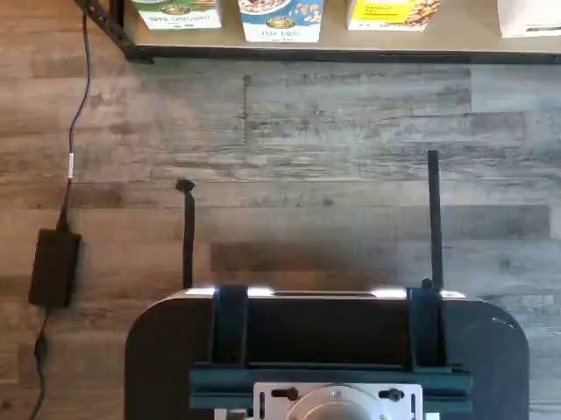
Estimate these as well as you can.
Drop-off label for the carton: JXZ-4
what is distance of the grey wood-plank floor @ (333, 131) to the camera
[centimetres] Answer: Measured from the camera, the grey wood-plank floor @ (333, 131) is 99.5 cm away.
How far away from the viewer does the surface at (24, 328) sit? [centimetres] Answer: In this image, the depth of the surface at (24, 328) is roughly 100.5 cm.
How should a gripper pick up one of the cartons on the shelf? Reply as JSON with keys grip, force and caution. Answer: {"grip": "pinch across two opposite sides", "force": "light", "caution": "thin cardboard can crush, so avoid squeezing hard"}
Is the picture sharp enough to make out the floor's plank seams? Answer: Yes, seams are visible
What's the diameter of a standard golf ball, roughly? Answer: About 43 mm
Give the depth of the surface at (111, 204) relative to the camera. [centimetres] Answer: The camera depth at the surface at (111, 204) is 100.6 cm.
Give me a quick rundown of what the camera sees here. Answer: The view looks down on a grey-brown wood-plank floor, with a shelf along the top edge holding several colourful cartons. Black and silver gripper hardware fills the bottom of the frame. A black power adapter and its cord lie on the floor at the left.
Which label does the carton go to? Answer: JXZ-4
